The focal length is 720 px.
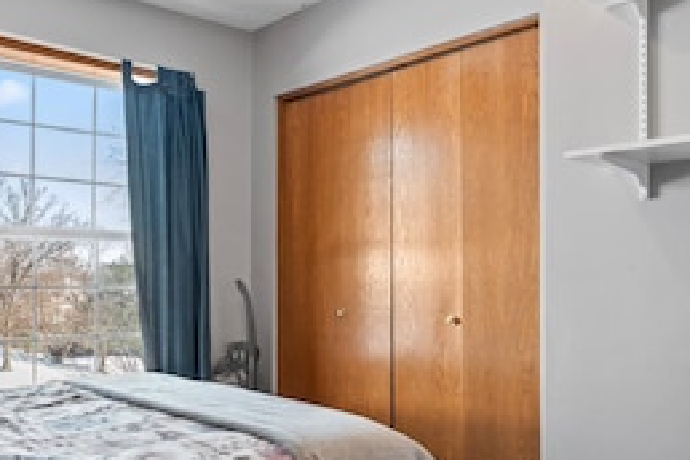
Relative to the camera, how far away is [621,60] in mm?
2142

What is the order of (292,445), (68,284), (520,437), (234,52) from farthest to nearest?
1. (234,52)
2. (68,284)
3. (520,437)
4. (292,445)

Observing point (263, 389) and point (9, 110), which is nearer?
point (9, 110)

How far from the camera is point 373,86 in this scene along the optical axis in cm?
350

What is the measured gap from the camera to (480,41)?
10.0 ft

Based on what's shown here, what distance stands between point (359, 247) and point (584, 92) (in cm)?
152

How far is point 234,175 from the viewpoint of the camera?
3.96 metres

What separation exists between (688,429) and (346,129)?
216cm

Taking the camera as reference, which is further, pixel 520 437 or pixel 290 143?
pixel 290 143

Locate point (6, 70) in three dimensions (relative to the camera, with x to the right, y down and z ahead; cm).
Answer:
(-154, -71, 325)

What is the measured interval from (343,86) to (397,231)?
81cm

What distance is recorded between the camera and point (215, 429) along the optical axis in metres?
2.08

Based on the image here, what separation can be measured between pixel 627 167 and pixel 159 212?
7.36ft

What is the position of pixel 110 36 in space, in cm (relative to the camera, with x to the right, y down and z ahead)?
(-113, -92, 349)

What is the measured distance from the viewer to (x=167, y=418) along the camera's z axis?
87.1 inches

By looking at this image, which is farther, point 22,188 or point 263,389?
point 263,389

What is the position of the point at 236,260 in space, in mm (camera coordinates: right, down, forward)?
(-606, 179, 3951)

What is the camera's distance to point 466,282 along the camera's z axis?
120 inches

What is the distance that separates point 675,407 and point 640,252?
430 mm

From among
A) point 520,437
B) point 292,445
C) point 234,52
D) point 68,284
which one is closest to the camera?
point 292,445

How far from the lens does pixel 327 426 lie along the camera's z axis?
2.07 m

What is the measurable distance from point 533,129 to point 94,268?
2.13m

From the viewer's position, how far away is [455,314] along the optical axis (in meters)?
3.09
